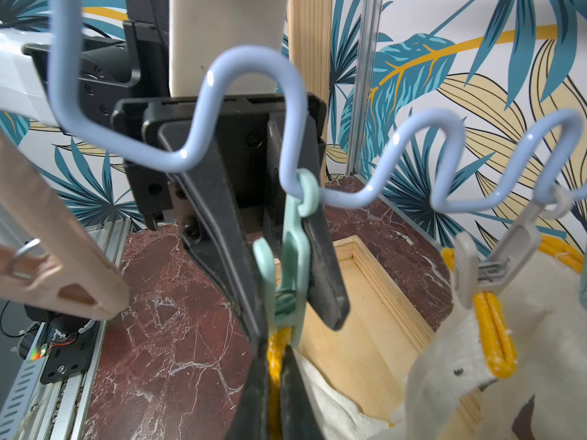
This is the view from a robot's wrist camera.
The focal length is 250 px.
Input: Judging from the image, how far is the yellow cuff at <276, 351> from pixel <212, 335>? Use a full sentence.
Output: Between the yellow cuff at <276, 351> and pixel <212, 335>, the distance is 41.2cm.
Input: please estimate depth for pixel <183, 16>
Use a full sentence.
Output: Seen from the camera, pixel <183, 16> lies at a depth of 9.1cm.
Input: In this picture, how far from the camera is the yellow cuff at <276, 351>? Use a full sentence.
Output: The yellow cuff at <276, 351> lies at roughly 8.7cm from the camera.
Input: Is the gap between the camera and pixel <180, 383> smaller than 70cm? Write 1 for yes and 0 for no.
Output: 1
Input: What distance separates pixel <9, 343> from the camera? Use a full sentence.
Output: The z-distance from the camera to pixel <9, 343> is 42.3cm.
